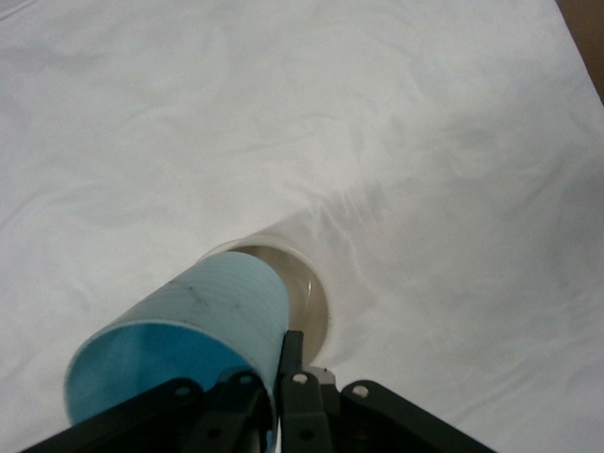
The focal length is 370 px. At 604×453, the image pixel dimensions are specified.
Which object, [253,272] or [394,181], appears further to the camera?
[394,181]

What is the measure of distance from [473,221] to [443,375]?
0.133 meters

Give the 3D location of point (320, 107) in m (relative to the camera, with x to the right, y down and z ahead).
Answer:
(0.012, -0.096, 0.285)

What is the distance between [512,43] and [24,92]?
0.380 metres

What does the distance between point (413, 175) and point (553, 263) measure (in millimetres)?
144

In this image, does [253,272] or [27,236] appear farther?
[27,236]

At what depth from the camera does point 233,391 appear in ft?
0.337

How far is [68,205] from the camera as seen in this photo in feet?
0.915

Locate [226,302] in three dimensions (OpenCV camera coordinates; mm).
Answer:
(-27, 25, 129)

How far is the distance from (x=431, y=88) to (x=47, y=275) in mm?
337

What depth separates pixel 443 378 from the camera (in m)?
0.310

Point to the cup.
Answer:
[184,335]

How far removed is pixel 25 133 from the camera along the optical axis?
272 mm

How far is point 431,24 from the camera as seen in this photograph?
0.938ft

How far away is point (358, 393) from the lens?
0.103 m

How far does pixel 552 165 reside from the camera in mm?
302

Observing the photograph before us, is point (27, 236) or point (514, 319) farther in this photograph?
point (514, 319)

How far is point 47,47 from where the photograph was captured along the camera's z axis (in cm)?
26.7
